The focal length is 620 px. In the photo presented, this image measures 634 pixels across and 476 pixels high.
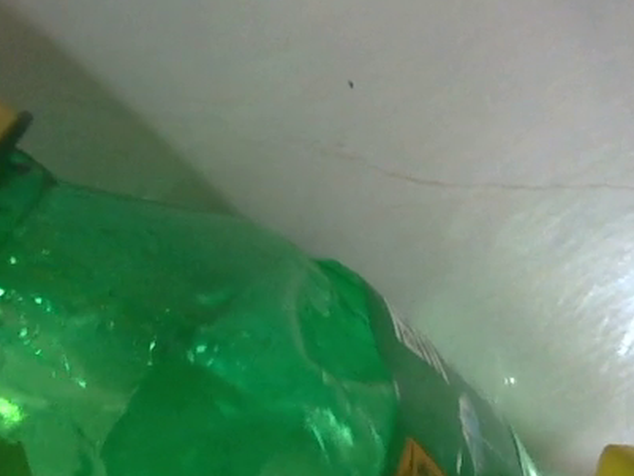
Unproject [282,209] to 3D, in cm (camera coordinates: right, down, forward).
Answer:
(-0.6, -0.5, 10.1)

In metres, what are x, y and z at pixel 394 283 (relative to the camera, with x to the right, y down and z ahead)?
(0.014, 0.008, 0.113)

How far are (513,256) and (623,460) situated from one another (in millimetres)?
40

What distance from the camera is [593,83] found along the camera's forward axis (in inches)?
3.91

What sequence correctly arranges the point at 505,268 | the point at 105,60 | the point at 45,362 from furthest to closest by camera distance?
1. the point at 505,268
2. the point at 105,60
3. the point at 45,362

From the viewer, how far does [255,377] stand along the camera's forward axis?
0.225ft

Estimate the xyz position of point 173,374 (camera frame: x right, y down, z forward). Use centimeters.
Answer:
(-1.6, 1.5, 6.6)

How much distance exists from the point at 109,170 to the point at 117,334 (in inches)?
1.39

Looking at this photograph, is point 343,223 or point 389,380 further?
point 343,223

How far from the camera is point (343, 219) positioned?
0.10m

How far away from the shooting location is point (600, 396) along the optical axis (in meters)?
0.14

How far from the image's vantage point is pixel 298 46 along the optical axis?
8.9 centimetres

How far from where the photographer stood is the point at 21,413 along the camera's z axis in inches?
2.45

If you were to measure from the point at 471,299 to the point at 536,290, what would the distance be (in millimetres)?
13

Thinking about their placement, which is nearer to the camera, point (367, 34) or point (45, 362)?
point (45, 362)

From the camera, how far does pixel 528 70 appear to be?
3.80 inches

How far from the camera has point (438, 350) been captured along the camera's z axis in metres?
0.12

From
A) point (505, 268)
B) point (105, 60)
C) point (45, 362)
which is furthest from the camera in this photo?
point (505, 268)

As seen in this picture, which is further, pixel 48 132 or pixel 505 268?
pixel 505 268

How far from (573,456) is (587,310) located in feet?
0.15

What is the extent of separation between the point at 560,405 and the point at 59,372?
111 millimetres

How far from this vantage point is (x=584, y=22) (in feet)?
0.31

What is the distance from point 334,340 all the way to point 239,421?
0.69 inches
